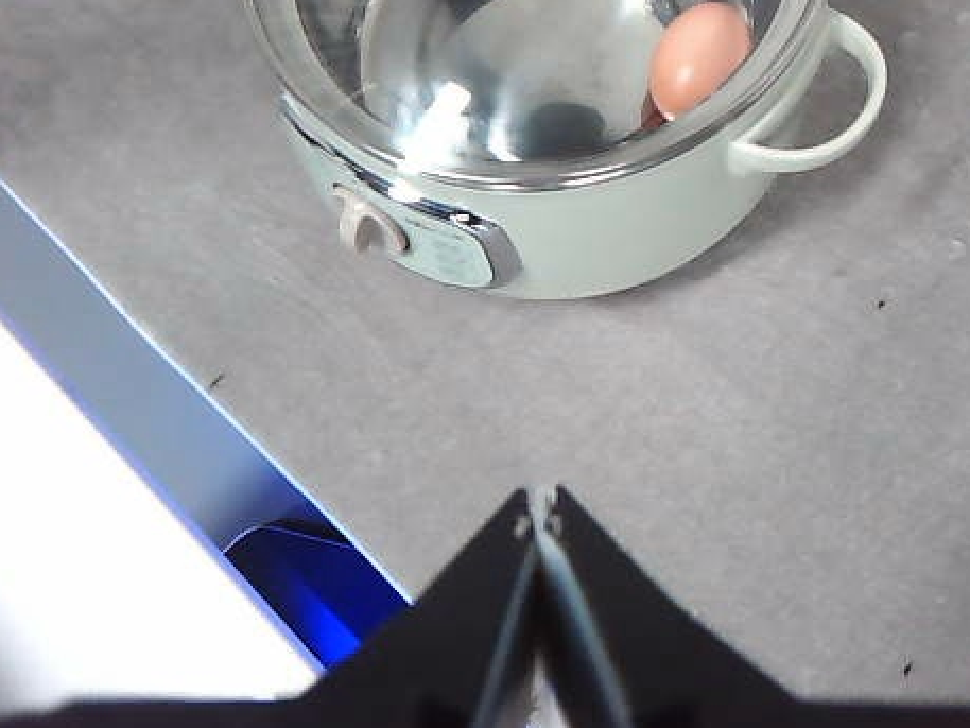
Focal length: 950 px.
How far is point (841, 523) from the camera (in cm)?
43.6
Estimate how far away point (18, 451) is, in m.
0.47
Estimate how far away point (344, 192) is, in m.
0.40
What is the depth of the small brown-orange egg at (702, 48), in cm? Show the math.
Physical size ≈ 5.5 cm
Opposite edges: (652, 99), (740, 10)
Size in pixels = √((740 - 652)² + (99 - 10)²) = 125 px
Distance from the camera = focal length · physical size / size in pixels = 950 · 5.5 / 125 = 41.8 cm
